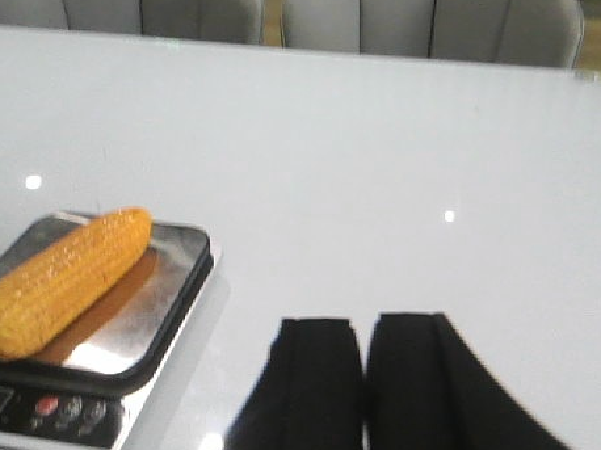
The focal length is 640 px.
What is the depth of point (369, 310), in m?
0.48
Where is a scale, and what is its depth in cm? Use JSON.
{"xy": [57, 412], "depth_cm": 36.9}
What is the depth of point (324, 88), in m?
0.80
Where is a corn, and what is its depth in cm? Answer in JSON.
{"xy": [36, 301], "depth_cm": 37.4}
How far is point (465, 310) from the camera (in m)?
0.48
